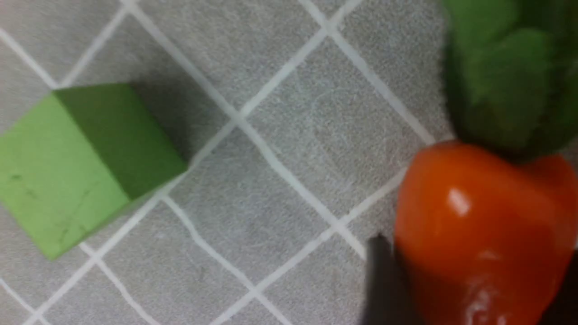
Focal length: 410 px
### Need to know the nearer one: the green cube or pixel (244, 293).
Going with the green cube.

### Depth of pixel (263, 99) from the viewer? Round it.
About 13 cm.

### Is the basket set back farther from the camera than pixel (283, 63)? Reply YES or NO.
I can't see the basket here.

